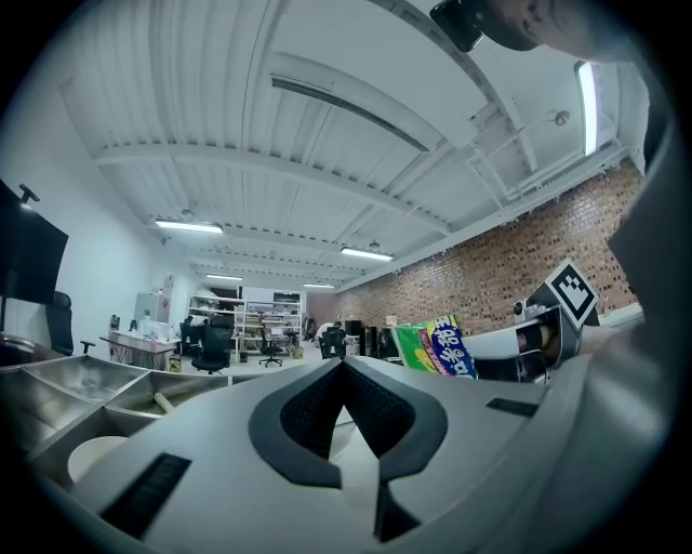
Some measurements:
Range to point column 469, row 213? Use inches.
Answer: 96.4 in
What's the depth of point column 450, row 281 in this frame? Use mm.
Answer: 2862 mm
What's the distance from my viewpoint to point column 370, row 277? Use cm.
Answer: 430.1 cm
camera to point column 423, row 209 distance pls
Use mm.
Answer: 2474 mm
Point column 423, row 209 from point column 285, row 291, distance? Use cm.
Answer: 378.4 cm
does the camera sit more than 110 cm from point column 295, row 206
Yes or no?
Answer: yes
